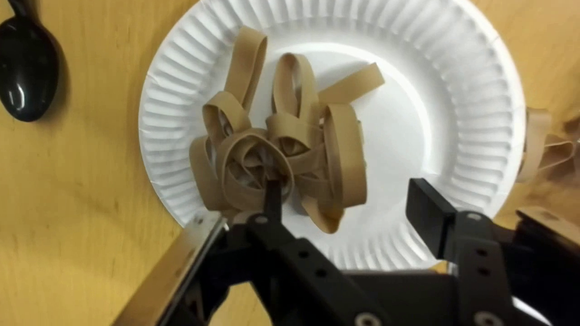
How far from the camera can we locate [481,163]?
0.20 meters

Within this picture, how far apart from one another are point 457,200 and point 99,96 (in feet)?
0.79

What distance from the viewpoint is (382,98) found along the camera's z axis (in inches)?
7.94

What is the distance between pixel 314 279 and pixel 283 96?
11.1cm

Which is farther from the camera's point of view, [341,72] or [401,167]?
[401,167]

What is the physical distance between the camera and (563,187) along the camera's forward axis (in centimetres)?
24.7

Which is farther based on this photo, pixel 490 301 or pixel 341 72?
pixel 341 72

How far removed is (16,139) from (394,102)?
0.816 feet

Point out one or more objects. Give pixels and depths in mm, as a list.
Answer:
- fluted white paper plate (485,131): 193 mm

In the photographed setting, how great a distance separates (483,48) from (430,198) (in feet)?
0.28

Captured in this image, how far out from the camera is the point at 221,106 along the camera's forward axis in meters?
0.18

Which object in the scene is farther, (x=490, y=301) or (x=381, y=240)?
(x=381, y=240)

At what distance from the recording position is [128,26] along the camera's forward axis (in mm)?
189

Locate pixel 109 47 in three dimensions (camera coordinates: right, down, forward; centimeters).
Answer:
(-10.5, -6.8, 19.4)

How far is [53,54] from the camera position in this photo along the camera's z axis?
18.8 centimetres

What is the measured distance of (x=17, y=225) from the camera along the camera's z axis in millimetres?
260

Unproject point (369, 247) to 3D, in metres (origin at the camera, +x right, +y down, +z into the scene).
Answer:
(0.059, 0.063, 0.249)

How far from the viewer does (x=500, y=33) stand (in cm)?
19.3
